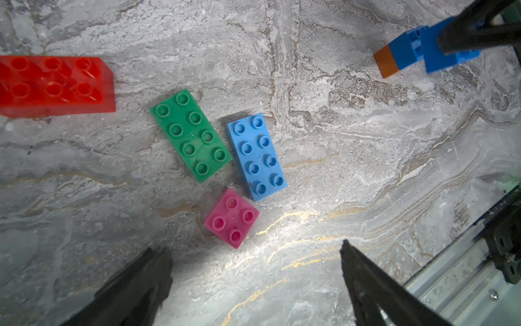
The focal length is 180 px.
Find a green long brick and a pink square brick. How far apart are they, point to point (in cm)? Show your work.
Green long brick: pixel (192, 135), depth ≈ 13.7 cm
Pink square brick: pixel (231, 218), depth ≈ 13.9 cm
Difference in the image plane ≈ 6.6 cm
Depth difference = 13.9 - 13.7 = 0.2 cm
Straight-line distance = √(difference in the image plane² + depth difference²) = √(6.6² + 0.2²) = 6.6 cm
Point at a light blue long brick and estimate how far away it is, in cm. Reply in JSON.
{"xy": [257, 156], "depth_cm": 15.1}
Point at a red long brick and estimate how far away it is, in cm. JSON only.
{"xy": [53, 84], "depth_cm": 11.6}
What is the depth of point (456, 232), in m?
0.229
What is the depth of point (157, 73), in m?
0.154
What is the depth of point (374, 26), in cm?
22.8
